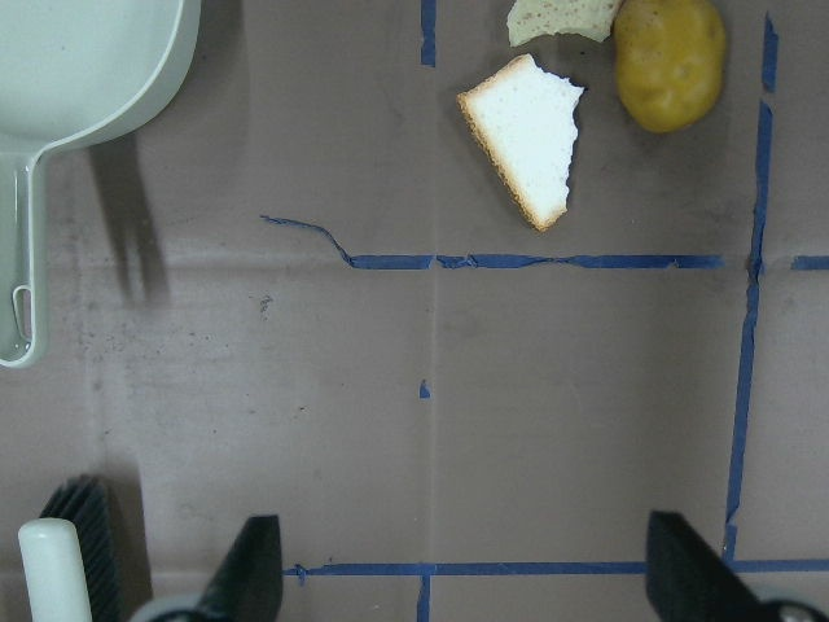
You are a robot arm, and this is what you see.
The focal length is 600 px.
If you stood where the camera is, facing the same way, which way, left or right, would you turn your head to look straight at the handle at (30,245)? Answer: Left
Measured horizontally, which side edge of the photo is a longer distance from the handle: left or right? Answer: Right
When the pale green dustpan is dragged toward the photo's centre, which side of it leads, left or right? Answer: Right
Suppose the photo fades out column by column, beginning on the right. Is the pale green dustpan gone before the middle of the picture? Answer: No
